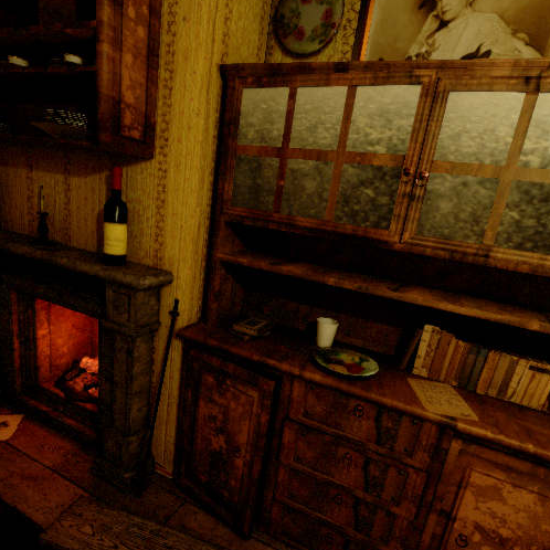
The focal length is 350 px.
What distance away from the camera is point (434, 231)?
1.40m

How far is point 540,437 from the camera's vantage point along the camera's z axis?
1.25 m

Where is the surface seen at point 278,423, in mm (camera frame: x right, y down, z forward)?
(18, 710, 1627)

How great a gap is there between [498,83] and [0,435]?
3.13m

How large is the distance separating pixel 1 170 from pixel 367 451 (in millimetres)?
2655

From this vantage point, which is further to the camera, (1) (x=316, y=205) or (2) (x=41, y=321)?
(2) (x=41, y=321)

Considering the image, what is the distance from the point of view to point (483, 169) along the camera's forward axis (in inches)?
51.8

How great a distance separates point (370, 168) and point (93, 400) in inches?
89.9

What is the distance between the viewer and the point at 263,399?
5.01 feet

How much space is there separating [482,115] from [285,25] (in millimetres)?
1224

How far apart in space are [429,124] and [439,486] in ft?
4.59

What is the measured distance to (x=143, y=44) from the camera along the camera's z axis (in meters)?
1.61

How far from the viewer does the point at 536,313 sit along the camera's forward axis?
148 centimetres

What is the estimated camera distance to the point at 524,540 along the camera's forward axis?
1253 millimetres

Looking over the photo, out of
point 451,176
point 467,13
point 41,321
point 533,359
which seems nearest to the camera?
point 451,176

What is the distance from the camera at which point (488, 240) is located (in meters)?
1.33

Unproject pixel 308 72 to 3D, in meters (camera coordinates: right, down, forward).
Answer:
(0.14, -0.82, 1.52)

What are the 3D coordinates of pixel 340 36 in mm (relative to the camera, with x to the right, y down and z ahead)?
(335, -1205, 1909)

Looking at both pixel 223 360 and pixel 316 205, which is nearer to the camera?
pixel 316 205

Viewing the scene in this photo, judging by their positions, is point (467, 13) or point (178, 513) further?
point (178, 513)

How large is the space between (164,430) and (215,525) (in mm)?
572

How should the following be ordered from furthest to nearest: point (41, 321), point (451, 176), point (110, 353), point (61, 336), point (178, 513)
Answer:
point (61, 336)
point (41, 321)
point (110, 353)
point (178, 513)
point (451, 176)

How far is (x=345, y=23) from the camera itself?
1893mm
